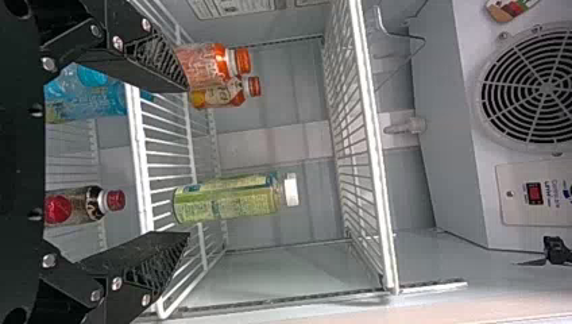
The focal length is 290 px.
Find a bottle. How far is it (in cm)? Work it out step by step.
Position in the image: (213, 64)
Opposite edges: (211, 43), (217, 86)
Span in pixels = sqrt((217 - 211)^2 + (86 - 43)^2) = 43 px
Real span ≈ 6.0 cm
Distance from the camera = focal length * real span / span in pixels = 290 * 6.0 / 43 = 40.5 cm
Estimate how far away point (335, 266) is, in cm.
49.4
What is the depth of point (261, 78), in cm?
69.6
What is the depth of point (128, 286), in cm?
11.7
